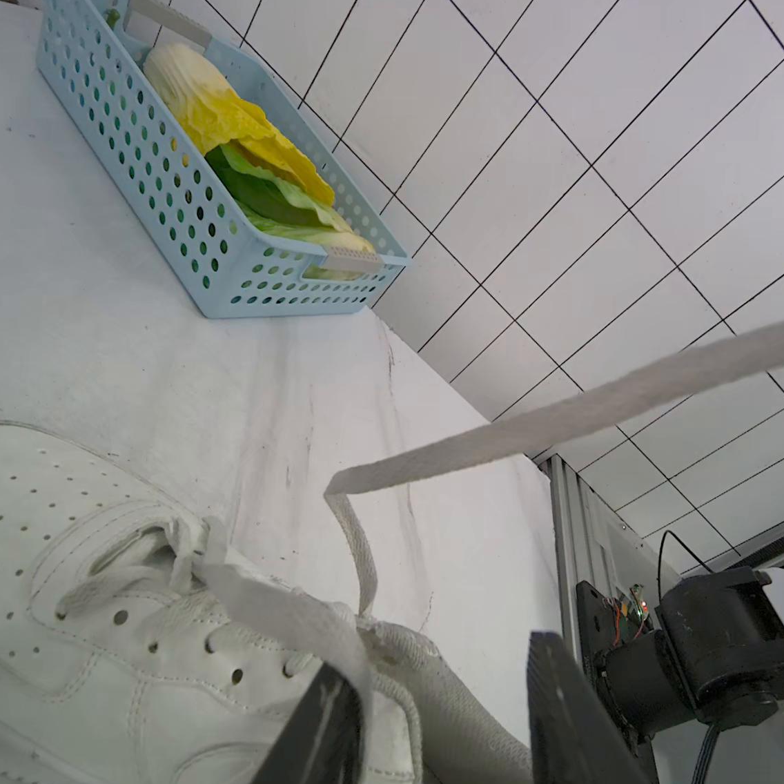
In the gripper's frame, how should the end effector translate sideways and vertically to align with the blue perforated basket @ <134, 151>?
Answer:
20.2 centimeters left, 8.9 centimeters up.
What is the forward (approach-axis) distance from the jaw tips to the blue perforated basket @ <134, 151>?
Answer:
30.7 centimeters.
